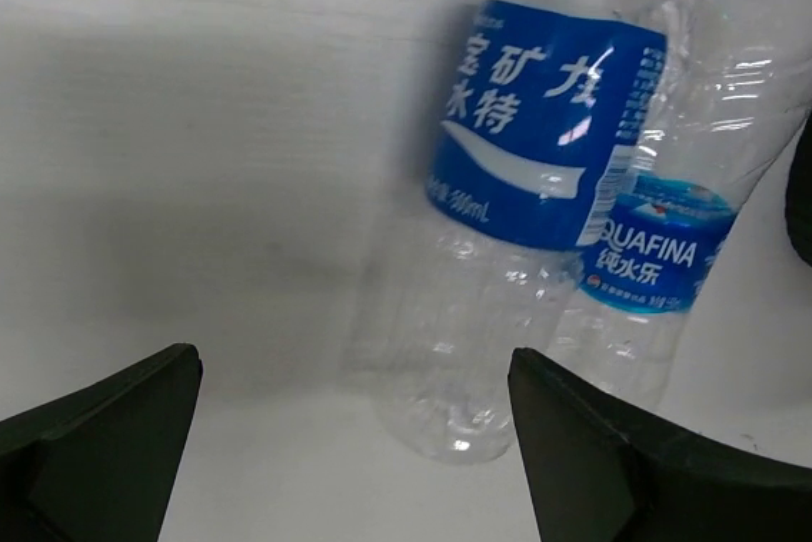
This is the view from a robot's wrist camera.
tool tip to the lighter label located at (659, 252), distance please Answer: Around 12.6 cm to the lighter label located at (659, 252).
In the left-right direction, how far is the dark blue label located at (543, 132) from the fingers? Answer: Something like 5.5 cm to the right.
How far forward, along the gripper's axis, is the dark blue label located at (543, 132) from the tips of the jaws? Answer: 5.9 cm.
